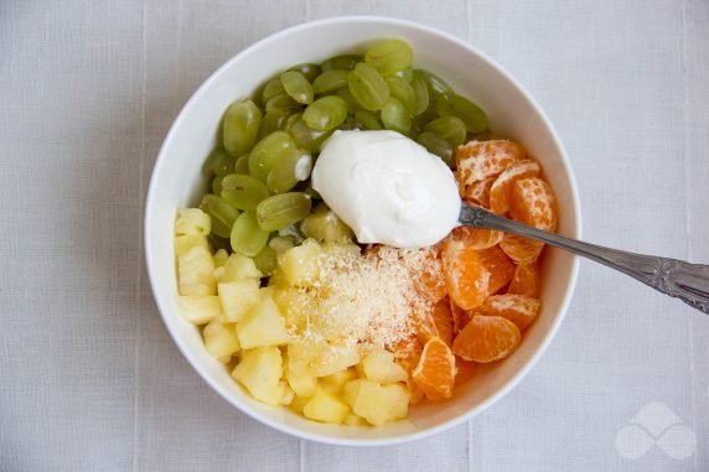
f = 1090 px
Query: Any idea how wide the white ceramic bowl is?
1: 41 centimetres 2: 10 centimetres 3: 20 centimetres
Result: 3: 20 centimetres
Query: So how long's the green grape at 241,126?
1: 4 centimetres 2: 3 centimetres
Result: 2: 3 centimetres
Query: Width across the tangerine segment at 465,275, please. [centimeters] A rough figure will do.
Result: 2 centimetres
Query: Not the length, the width: how wide is the bowl rim?
1: 20 centimetres 2: 38 centimetres 3: 74 centimetres 4: 145 centimetres
Result: 1: 20 centimetres
Query: What is the maximum extent of the pineapple chunk at 377,400?
1: 5 centimetres 2: 3 centimetres
Result: 2: 3 centimetres
Query: please estimate depth for the green grape at 241,126
1: 52 centimetres 2: 106 centimetres
Result: 1: 52 centimetres
